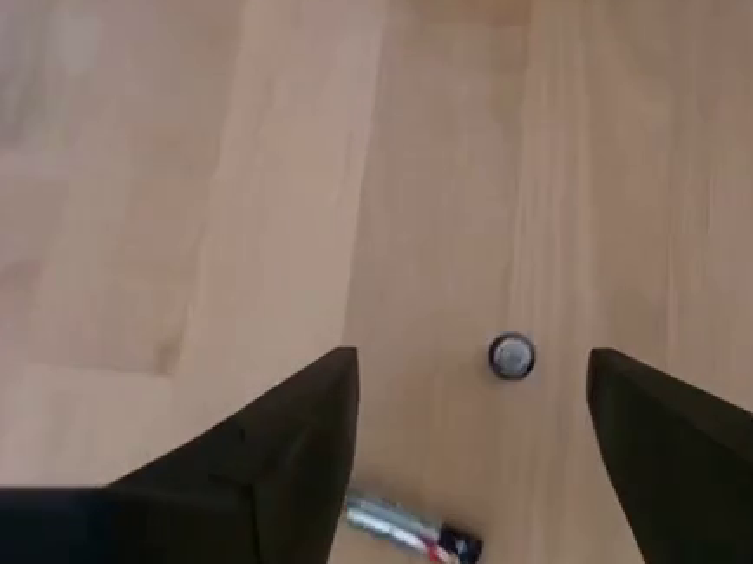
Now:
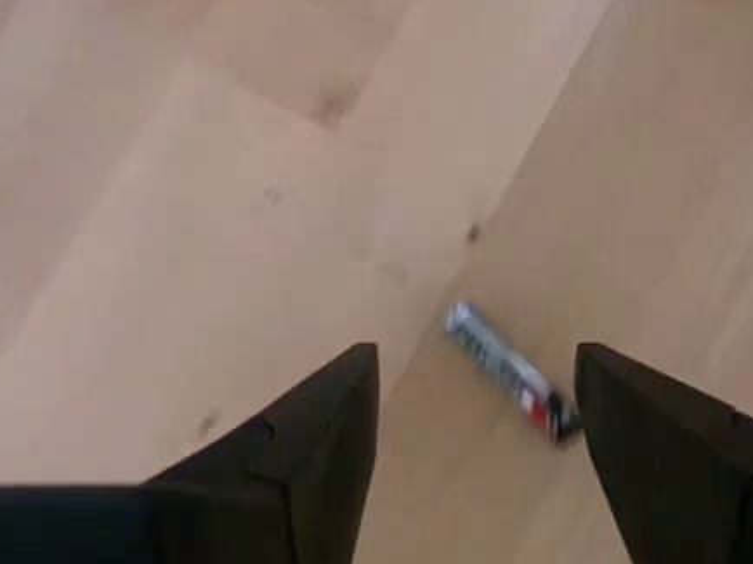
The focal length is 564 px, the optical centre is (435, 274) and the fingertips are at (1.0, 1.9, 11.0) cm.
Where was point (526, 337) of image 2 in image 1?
[402, 489]
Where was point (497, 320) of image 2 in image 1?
[371, 485]
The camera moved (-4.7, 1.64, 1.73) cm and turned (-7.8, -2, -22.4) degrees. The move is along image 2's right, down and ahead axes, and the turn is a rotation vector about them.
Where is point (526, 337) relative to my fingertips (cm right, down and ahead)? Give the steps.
Match in image 1: (402, 489)
Lens distortion: small
With the camera's turn undone = (402, 489) rotated by (7.8, 2, 22.4) degrees = (361, 383)
Disparity in x = 361 − 526 = -165 px
Pixels from centre = 361 − 435 = -74 px
Depth = (focal length × move right − pixels from centre × move ahead) / disparity = (564 × (-4.7) − (-74) × 1.73) / (-165) = (-2650.8 − (-128.02)) / (-165) = -2522.78 / (-165) = 15.3 cm
Right of the camera = (x − centre x) × depth / focal length = (526 − 435) × 15.3 / 564 = 2.5 cm
Down from the camera = (y − centre y) × depth / focal length = (337 − 274) × 15.3 / 564 = 1.7 cm
Offset = (right, down, depth) − fingertips = (2.5, 1.7, 15.3) − (1.0, 1.9, 11.0) = (1.5, -0.2, 4.3) cm
Between the fingers? no
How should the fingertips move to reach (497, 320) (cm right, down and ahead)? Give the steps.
Match in image 1: (371, 485)
Lens distortion: small
With the camera's turn undone = (371, 485) rotated by (7.8, 2, 22.4) degrees = (334, 368)
Disparity in x = 334 − 497 = -163 px
Pixels from centre = 334 − 435 = -101 px
Depth = (focal length × move right − pixels from centre × move ahead) / disparity = (564 × (-4.7) − (-101) × 1.73) / (-163) = (-2650.8 − (-174.73)) / (-163) = -2476.07 / (-163) = 15.2 cm
Right of the camera = (x − centre x) × depth / focal length = (497 − 435) × 15.2 / 564 = 1.7 cm
Down from the camera = (y − centre y) × depth / focal length = (320 − 274) × 15.2 / 564 = 1.2 cm
Offset = (right, down, depth) − fingertips = (1.7, 1.2, 15.2) − (1.0, 1.9, 11.0) = (0.7, -0.7, 4.2) cm
Between the fingers? no
